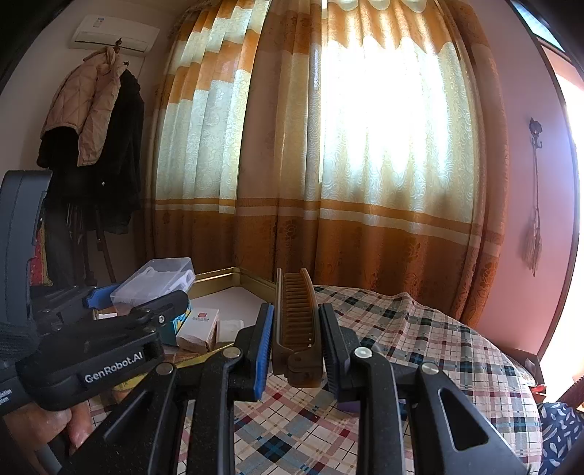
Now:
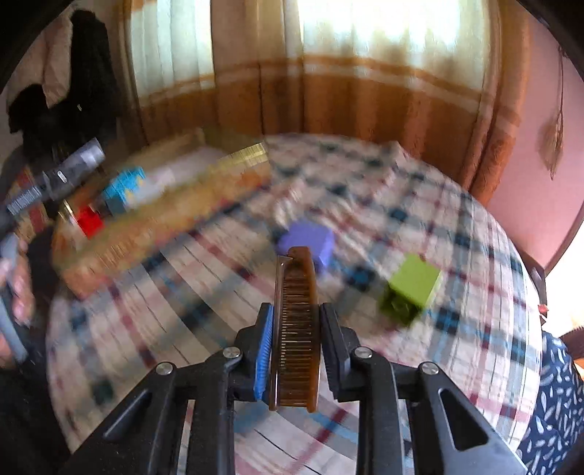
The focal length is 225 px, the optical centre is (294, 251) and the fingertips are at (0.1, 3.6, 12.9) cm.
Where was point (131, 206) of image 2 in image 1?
[181, 336]
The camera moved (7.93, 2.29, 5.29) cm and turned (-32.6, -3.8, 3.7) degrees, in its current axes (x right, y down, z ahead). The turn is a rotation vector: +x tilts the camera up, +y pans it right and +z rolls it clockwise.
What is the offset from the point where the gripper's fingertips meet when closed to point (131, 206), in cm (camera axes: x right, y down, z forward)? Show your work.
Match in image 1: (181, 336)
Lens distortion: too large to triangulate
Depth ≈ 20.2 cm
Right of the camera ≈ -18.6 cm
Down from the camera ≈ -5.1 cm
Offset = (right, down, depth) − fingertips = (-18.6, -5.1, 20.2) − (0.1, 3.6, 12.9) = (-18.7, -8.7, 7.3) cm
Would closing now pinch that exact spot? no
